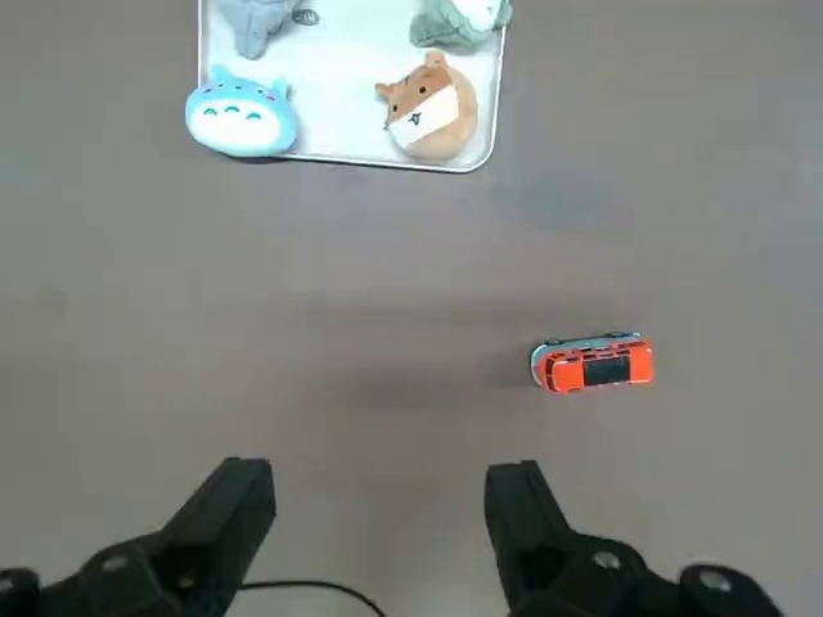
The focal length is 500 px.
- the tiny red-orange toy bus at (570, 365) measured length: 0.128 meters
- the tiny red-orange toy bus at (570, 365) camera range: 0.522 meters
